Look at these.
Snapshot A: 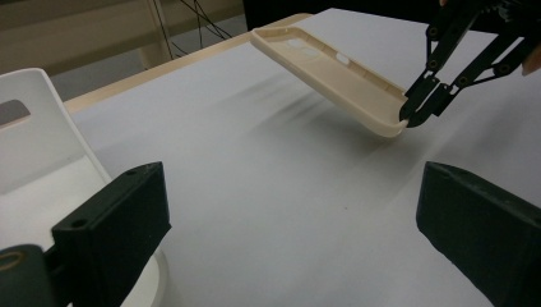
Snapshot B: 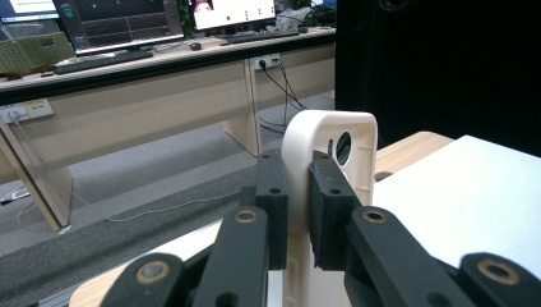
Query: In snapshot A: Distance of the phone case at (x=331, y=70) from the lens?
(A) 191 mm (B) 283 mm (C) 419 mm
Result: (B)
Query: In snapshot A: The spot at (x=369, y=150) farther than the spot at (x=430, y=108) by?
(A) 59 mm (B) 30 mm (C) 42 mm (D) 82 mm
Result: (A)
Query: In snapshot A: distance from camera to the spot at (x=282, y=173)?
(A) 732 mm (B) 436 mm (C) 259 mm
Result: (C)
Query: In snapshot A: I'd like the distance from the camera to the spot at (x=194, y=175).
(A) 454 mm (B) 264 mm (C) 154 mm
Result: (B)
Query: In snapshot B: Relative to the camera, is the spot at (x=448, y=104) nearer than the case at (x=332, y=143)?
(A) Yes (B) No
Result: (B)
